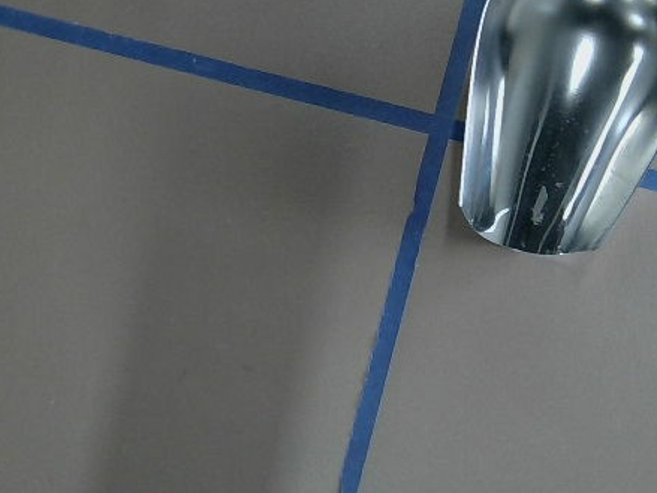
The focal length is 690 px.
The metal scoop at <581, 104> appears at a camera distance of 11.6 in.
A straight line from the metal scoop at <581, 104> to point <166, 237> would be 8.0 in long.
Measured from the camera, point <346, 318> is 13.3 in away.
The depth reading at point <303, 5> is 13.1 in.
